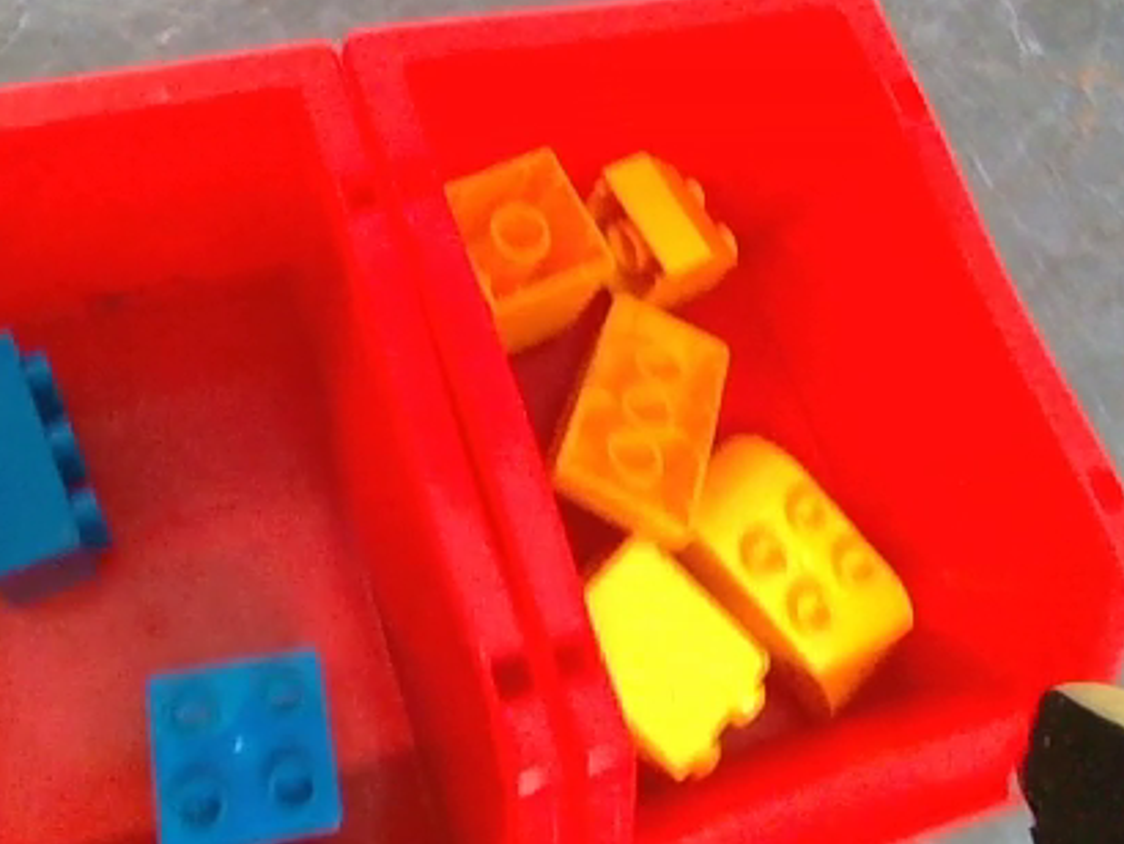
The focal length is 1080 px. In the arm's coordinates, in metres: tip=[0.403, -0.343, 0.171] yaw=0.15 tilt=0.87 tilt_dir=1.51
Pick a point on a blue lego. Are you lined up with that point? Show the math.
Blue lego: at (245, 763)
Going straight down, the gripper lands at: (350, 772)
Offset right in the image ~ -0.019 m
Offset up in the image ~ 0.002 m
Image right, in the arm's axes = (cos(yaw), sin(yaw)) = (cos(0.15), sin(0.15)) = (0.989, 0.149)
Image up, in the arm's axes = (-sin(yaw), cos(yaw)) = (-0.149, 0.989)
Move = offset right * image right + offset up * image up = -0.019 * (0.989, 0.149) + 0.002 * (-0.149, 0.989) = (-0.019, -0.001) m
New position = tip + move = (0.403, -0.343) + (-0.019, -0.001) = (0.384, -0.344) m
Distance to move = sqrt((-0.019)**2 + (-0.001)**2) = 0.019 m
Lined up (within 0.02 m)? 0.019 < 0.02, so yes
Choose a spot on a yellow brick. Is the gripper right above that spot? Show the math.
Yellow brick: at (689, 675)
Going straight down, the gripper lands at: (350, 772)
Offset right in the image ~ 0.070 m
Offset up in the image ~ 0.019 m
Image right, in the arm's axes = (cos(yaw), sin(yaw)) = (cos(0.15), sin(0.15)) = (0.989, 0.149)
Image up, in the arm's axes = (-sin(yaw), cos(yaw)) = (-0.149, 0.989)
Move = offset right * image right + offset up * image up = 0.070 * (0.989, 0.149) + 0.019 * (-0.149, 0.989) = (0.066, 0.029) m
New position = tip + move = (0.403, -0.343) + (0.066, 0.029) = (0.469, -0.314) m
Distance to move = sqrt(0.066**2 + 0.029**2) = 0.072 m
Lined up (within 0.02 m)? 0.072 >= 0.02, so no
